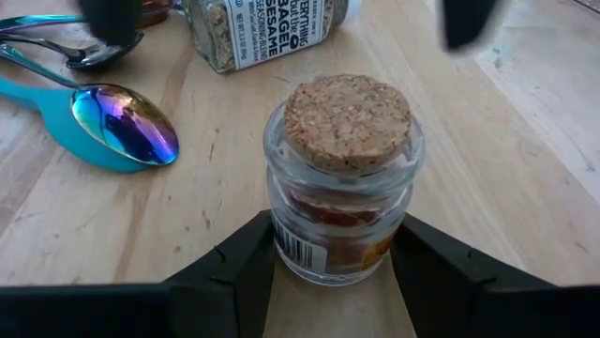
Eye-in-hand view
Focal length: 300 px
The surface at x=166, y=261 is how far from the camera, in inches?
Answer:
4.1 inches.
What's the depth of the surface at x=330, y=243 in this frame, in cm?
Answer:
8.2 centimeters.
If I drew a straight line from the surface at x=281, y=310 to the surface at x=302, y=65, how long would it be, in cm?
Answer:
14.6 centimeters.
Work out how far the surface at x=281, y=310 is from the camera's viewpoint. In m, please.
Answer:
0.095 meters.
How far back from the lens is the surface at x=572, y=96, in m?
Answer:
0.183 meters.
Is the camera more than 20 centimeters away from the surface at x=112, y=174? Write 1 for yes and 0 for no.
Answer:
0
